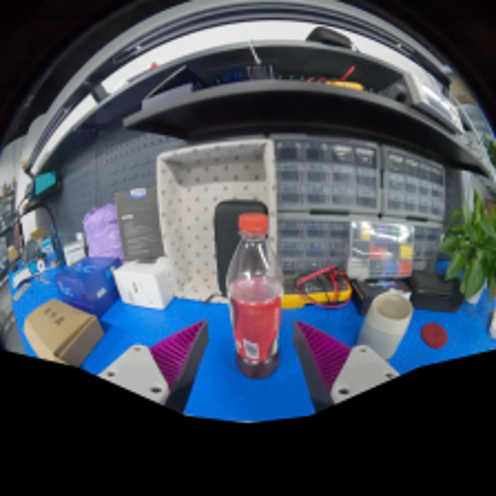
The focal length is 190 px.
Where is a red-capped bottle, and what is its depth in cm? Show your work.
Position in the image: (255, 300)
Endpoints: (229, 294), (280, 294)
Apparent span = 280 − 229 = 51 px
Actual span ≈ 5.8 cm
Distance from the camera = focal length × actual span / apparent span = 190 × 5.8 / 51 = 21.6 cm
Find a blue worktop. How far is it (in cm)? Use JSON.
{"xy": [222, 395], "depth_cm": 22.7}
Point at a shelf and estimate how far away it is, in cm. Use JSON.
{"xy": [311, 111], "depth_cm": 34.8}
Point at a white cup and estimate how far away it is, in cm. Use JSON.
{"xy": [386, 324], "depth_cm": 20.8}
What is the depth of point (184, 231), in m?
0.506
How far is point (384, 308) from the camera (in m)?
0.252
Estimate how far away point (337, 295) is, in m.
0.410
